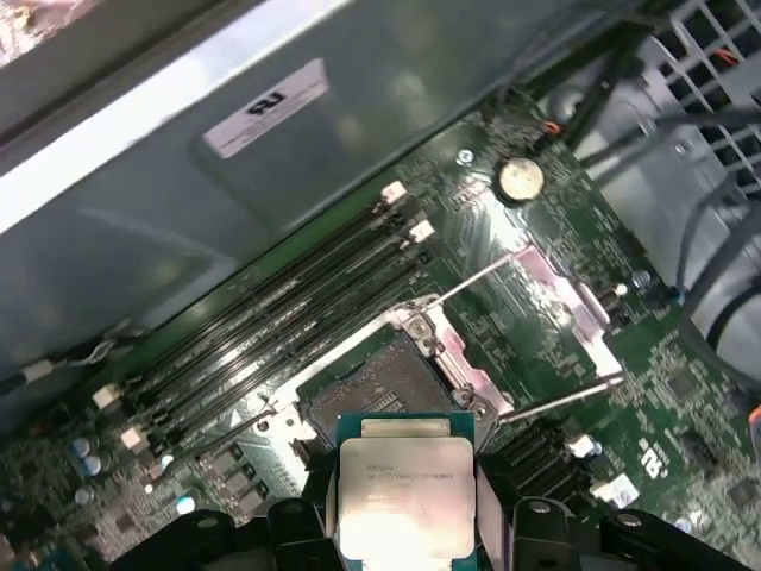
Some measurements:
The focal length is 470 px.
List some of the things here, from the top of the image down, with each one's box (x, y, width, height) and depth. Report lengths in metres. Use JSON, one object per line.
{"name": "green motherboard", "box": [0, 101, 761, 468], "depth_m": 0.220}
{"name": "black cable", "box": [579, 108, 182, 61], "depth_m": 0.212}
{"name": "black cable", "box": [675, 177, 61, 116], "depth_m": 0.237}
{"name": "black memory slot", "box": [138, 232, 252, 174], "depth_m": 0.212}
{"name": "black memory slot", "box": [169, 259, 251, 185], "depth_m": 0.213}
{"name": "black cable", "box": [706, 278, 55, 73], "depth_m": 0.231}
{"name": "black cable", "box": [151, 408, 124, 81], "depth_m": 0.211}
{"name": "black memory slot", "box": [542, 475, 42, 27], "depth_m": 0.210}

